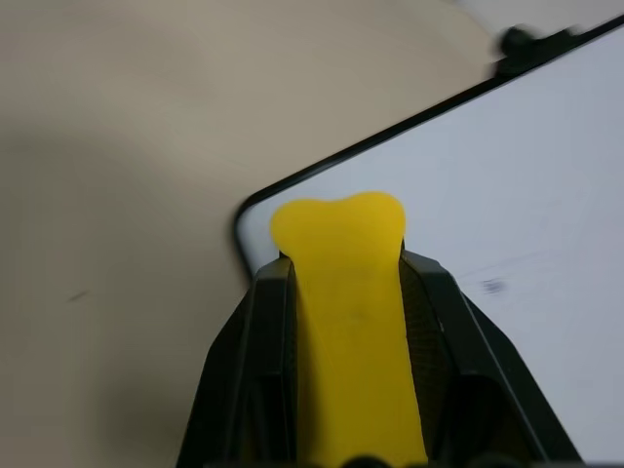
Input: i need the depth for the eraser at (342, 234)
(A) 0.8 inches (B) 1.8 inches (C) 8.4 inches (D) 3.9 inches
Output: D
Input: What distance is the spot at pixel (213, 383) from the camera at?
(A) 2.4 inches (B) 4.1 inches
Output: A
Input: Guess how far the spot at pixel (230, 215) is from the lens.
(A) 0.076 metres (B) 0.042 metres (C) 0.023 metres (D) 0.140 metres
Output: D
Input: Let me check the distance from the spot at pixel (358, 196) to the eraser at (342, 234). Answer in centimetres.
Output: 1.2 centimetres
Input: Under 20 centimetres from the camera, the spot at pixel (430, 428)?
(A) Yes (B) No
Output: A
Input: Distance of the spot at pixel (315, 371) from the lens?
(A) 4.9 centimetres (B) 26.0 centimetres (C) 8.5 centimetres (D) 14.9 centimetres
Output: C
